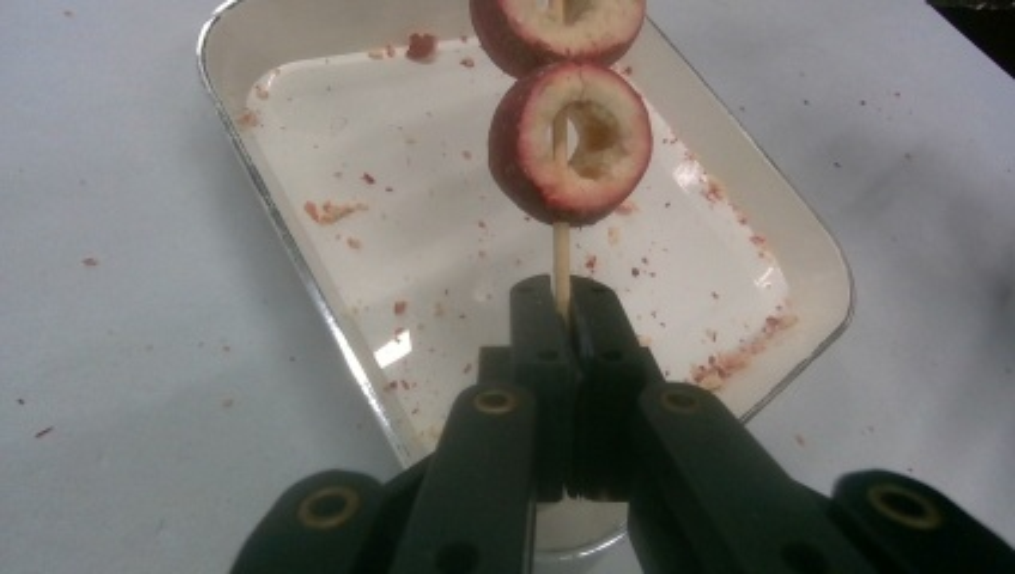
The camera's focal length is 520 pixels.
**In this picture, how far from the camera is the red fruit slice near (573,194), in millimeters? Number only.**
80

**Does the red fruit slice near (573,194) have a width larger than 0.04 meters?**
no

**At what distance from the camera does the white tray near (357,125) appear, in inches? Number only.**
5.4

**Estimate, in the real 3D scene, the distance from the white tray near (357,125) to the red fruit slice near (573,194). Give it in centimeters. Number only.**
8.2

